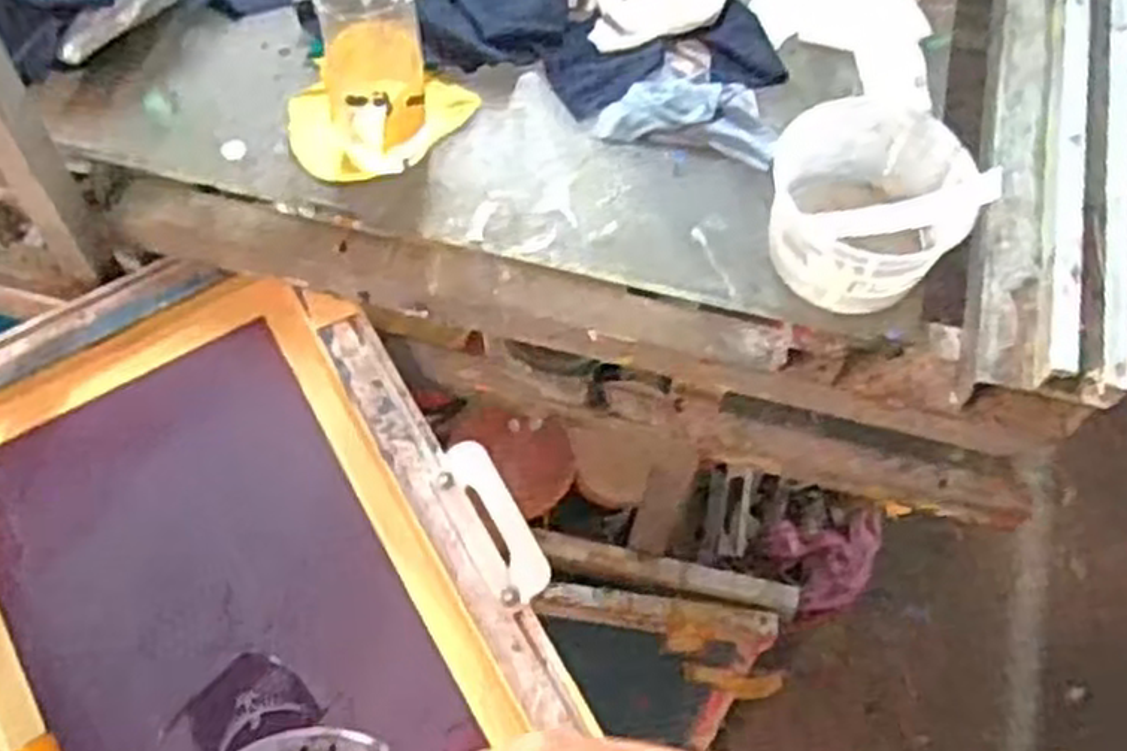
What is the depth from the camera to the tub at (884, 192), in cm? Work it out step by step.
Opposite edges: (772, 196), (998, 196)
Actual size across the line of sight ≈ 15.0 cm
Apparent size = 998 − 772 = 226 px
Focal length ≈ 1070 px
Depth = focal length × actual size / apparent size = 1070 × 15.0 / 226 = 71.0 cm
